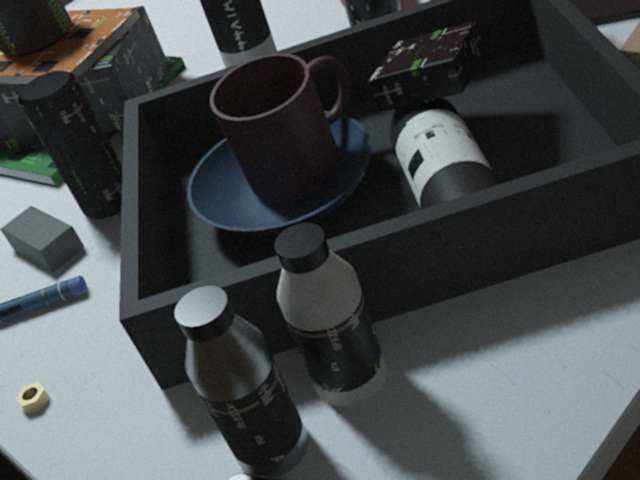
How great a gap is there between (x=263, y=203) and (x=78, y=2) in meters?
0.660

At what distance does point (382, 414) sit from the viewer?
1.779 feet

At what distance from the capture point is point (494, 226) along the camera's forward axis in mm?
566

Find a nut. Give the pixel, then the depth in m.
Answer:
(36,395), 0.625 m

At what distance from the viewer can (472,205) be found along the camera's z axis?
1.818 feet

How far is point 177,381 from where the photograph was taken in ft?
1.990

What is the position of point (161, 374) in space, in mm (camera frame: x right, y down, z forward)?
(-112, 95, 599)

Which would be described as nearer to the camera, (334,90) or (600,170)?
(600,170)

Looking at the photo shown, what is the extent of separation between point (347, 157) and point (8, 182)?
38.6 cm

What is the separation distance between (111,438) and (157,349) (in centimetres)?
7.0

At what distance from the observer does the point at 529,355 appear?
546 millimetres

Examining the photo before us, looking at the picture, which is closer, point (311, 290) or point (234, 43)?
point (311, 290)

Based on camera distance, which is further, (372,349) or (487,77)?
(487,77)

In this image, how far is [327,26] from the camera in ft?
3.167

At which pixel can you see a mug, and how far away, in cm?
(285, 135), 66.5 cm

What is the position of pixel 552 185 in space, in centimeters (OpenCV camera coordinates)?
(15.2, -3.6, 55.3)

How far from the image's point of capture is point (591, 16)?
2.678 feet

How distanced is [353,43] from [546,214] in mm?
296

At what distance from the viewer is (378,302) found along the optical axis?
1.941 feet
